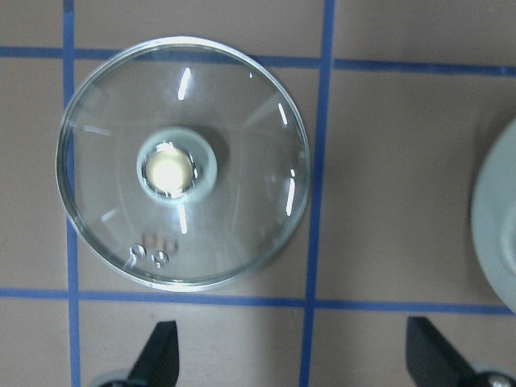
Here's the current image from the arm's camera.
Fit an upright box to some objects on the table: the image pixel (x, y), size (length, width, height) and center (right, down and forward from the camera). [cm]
1. clear glass lid: [183, 163], [23.2, 22.8, 4.5], [-7.1, -2.1, 33.1] cm

